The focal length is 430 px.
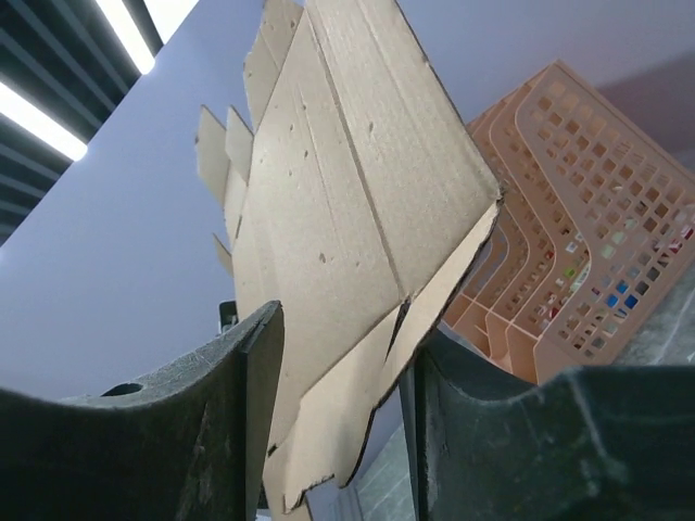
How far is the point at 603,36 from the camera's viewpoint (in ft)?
1.62

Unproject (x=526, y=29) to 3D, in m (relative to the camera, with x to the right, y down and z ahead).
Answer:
(0.223, -0.298, 0.554)

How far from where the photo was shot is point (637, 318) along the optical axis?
496 mm

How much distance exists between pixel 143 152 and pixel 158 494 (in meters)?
0.92

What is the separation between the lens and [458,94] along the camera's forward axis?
780mm

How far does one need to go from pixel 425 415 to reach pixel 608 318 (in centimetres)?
49.0

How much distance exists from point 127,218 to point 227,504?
0.89 metres

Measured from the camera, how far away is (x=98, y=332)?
855 millimetres

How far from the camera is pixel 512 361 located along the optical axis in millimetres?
575

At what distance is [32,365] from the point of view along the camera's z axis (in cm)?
84.4

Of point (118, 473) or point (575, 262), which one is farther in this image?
point (575, 262)

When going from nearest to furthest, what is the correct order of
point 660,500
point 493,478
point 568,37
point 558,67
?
point 660,500 → point 493,478 → point 558,67 → point 568,37

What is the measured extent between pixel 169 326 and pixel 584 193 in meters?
0.78

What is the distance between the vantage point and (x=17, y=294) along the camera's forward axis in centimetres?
83.8

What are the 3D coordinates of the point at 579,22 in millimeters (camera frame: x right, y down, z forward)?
(264, -277, 498)

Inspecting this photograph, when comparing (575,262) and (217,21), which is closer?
(575,262)

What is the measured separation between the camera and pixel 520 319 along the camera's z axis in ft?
1.88

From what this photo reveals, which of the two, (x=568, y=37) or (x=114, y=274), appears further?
(x=114, y=274)

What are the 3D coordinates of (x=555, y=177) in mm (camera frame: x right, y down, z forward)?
(224, -90, 476)

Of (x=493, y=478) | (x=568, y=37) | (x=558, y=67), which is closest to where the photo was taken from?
(x=493, y=478)

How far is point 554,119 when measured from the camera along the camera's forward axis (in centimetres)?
47.4

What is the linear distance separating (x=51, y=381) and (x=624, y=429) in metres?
1.06

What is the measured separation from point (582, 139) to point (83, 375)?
96.4 centimetres
